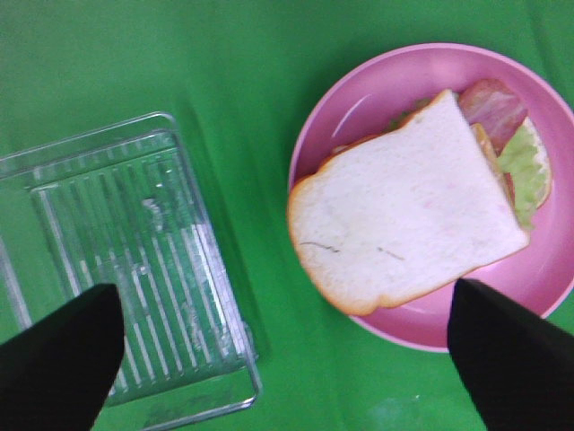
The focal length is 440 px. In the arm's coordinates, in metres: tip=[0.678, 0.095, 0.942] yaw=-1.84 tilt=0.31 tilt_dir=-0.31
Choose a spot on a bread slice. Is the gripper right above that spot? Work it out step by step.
Bread slice: at (405, 211)
Spot straight below the gripper: (275, 224)
Gap right in the picture ≈ 0.083 m
Gap up in the picture ≈ 0.016 m
Picture right, in the arm's axes = (cos(yaw), sin(yaw)) = (cos(-1.84), sin(-1.84)) = (-0.266, -0.964)
Picture up, in the arm's axes = (-sin(yaw), cos(yaw)) = (0.964, -0.266)
Move = gap right · picture right + gap up · picture up = 0.083 · (-0.266, -0.964) + 0.016 · (0.964, -0.266) = (-0.007, -0.084) m
Goal = tip + move = (0.678, 0.095) + (-0.007, -0.084) = (0.671, 0.011) m
Length of the move = √((-0.007)² + (-0.084)²) = 0.084 m
Lined up (within 0.02 m)? 0.084 ≥ 0.02, so no
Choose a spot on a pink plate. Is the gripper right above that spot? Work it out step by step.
Pink plate: at (383, 87)
Spot straight below the gripper: (275, 224)
Gap right in the picture ≈ 0.074 m
Gap up in the picture ≈ 0.100 m
Picture right, in the arm's axes = (cos(yaw), sin(yaw)) = (cos(-1.84), sin(-1.84)) = (-0.266, -0.964)
Picture up, in the arm's axes = (-sin(yaw), cos(yaw)) = (0.964, -0.266)
Move = gap right · picture right + gap up · picture up = 0.074 · (-0.266, -0.964) + 0.100 · (0.964, -0.266) = (0.077, -0.098) m
Goal = tip + move = (0.678, 0.095) + (0.077, -0.098) = (0.755, -0.003) m
Length of the move = √(0.077² + (-0.098)²) = 0.125 m
Lined up (within 0.02 m)? 0.125 ≥ 0.02, so no
